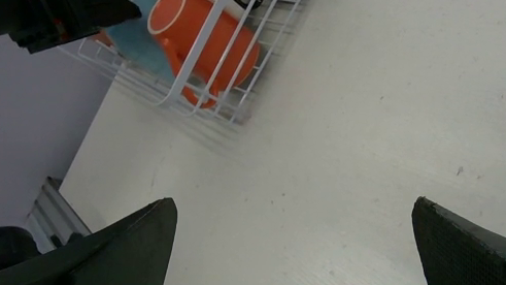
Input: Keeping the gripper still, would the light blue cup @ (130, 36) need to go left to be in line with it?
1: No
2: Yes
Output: 1
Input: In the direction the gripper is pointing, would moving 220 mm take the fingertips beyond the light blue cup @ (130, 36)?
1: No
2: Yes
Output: 1
